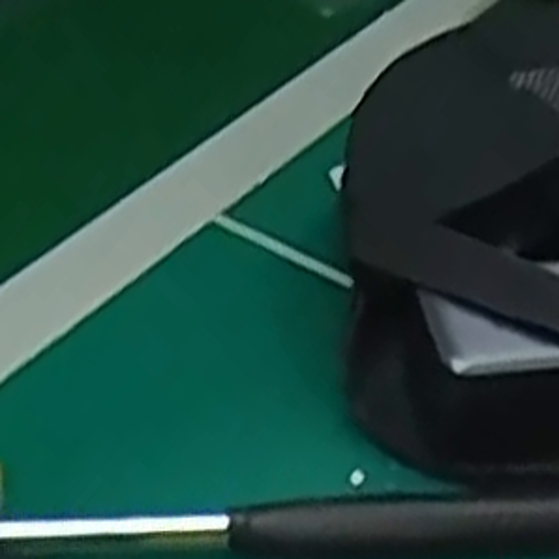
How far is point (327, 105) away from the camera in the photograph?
64.8 centimetres

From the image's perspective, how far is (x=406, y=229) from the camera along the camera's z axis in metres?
0.50

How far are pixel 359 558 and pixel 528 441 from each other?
75 millimetres

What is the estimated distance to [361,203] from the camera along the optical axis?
1.709ft

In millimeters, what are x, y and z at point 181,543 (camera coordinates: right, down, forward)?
(-33, 87, 437)

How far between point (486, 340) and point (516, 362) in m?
0.01

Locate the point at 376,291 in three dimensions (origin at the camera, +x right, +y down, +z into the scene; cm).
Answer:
(3.5, 0.5, 48.5)

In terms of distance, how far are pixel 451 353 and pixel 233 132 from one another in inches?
8.61

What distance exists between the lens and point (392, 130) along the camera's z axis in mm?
555

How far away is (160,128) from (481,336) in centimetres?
56.1

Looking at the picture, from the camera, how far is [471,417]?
471 millimetres

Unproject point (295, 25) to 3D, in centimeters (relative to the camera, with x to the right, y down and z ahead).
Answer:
(1.0, -15.9, 84.5)

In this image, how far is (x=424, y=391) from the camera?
47.3 cm

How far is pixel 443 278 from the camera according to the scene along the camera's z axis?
18.76 inches

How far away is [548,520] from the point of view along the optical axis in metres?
0.44

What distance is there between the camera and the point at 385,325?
0.48 meters

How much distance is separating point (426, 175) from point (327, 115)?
0.10 metres
